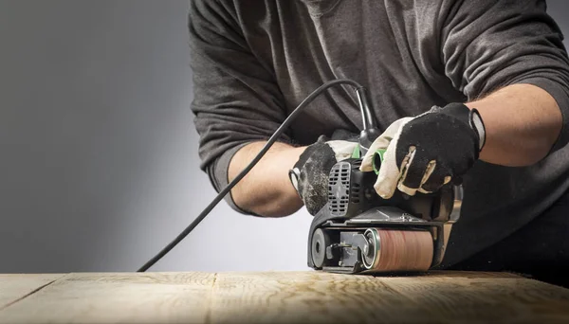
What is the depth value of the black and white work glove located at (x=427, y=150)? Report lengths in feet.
3.9
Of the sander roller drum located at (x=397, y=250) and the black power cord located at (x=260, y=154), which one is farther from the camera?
black power cord
